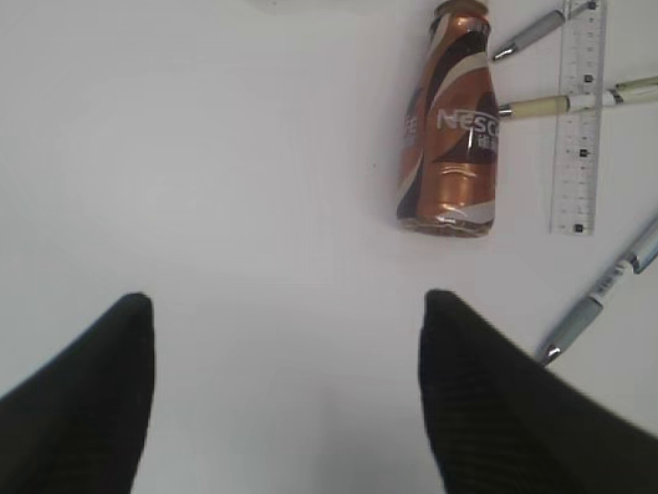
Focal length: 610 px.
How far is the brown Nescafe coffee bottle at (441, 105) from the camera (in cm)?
35.9
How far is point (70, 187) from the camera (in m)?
0.406
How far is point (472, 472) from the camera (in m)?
0.095
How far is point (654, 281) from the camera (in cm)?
39.8
